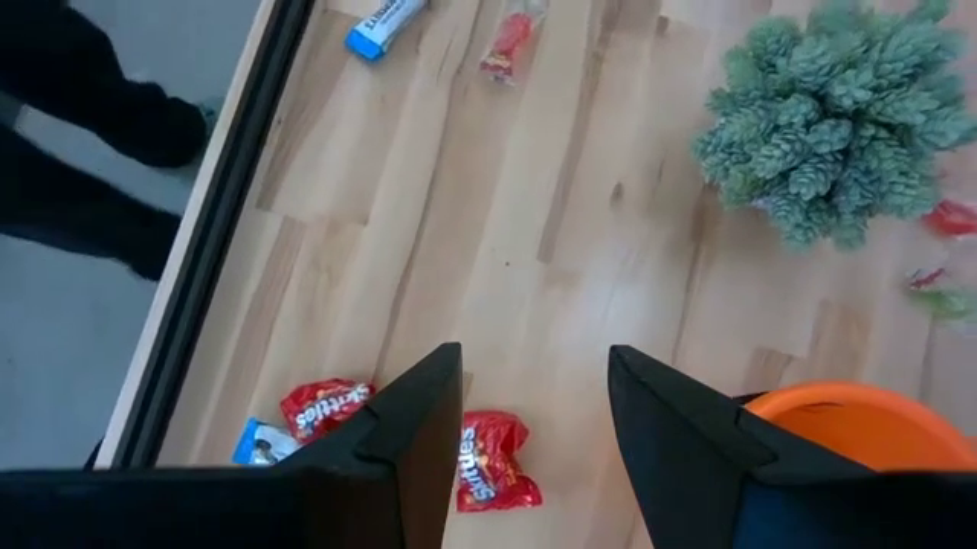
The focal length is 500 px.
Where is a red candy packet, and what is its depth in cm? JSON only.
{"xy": [496, 488], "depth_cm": 33.9}
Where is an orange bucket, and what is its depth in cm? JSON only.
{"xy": [857, 418], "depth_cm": 27.1}
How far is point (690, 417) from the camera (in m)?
0.072
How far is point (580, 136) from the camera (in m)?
0.388
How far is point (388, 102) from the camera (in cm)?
38.9
